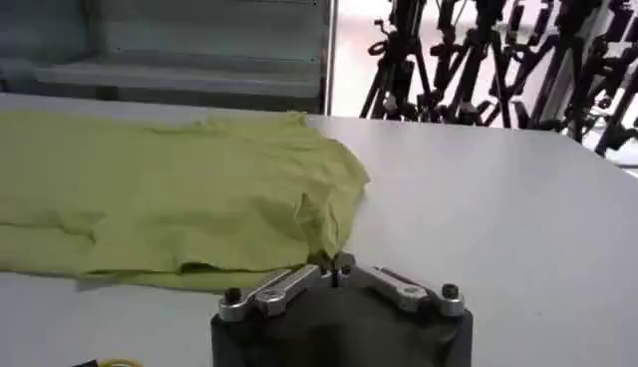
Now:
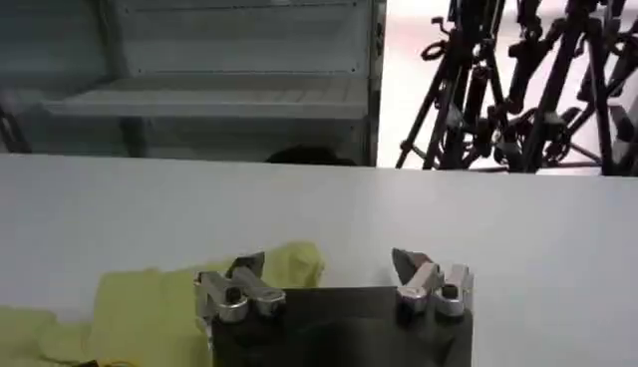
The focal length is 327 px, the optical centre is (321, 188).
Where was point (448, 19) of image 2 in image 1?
[389, 22]
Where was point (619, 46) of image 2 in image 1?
[519, 54]
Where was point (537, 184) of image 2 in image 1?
[407, 126]
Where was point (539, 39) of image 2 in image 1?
[453, 43]
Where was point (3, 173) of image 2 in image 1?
[44, 106]
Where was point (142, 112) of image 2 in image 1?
[126, 83]
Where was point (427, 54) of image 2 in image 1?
[373, 50]
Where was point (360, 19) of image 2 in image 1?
[318, 17]
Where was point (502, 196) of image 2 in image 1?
[382, 130]
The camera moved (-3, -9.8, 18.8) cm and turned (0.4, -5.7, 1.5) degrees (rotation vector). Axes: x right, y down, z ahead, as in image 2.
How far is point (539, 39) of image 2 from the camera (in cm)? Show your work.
In image 1: (453, 43)
Lens distortion: small
Without the rotation = (453, 43) rotated by (-0.4, 5.7, -1.5) degrees = (488, 35)
Parallax in x = 488 - 539 = -51 px
Pixels from centre = 488 - 321 = 167 px
Depth = (focal length * move right - pixels from centre * move ahead) / parallax = (327 * (-3) - 167 * 18.8) / (-51) = (-981 - 3139.6) / (-51) = -4120.6 / (-51) = 80.8 cm
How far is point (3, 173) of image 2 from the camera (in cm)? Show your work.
In image 1: (44, 106)
Lens distortion: small
Without the rotation = (44, 106) rotated by (-0.4, 5.7, -1.5) degrees = (94, 121)
Parallax in x = 94 - 3 = 91 px
Pixels from centre = 94 - 321 = -227 px
Depth = (focal length * move right - pixels from centre * move ahead) / parallax = (327 * (-3) - (-227) * 18.8) / 91 = (-981 - (-4267.6)) / 91 = 3286.6 / 91 = 36.1 cm
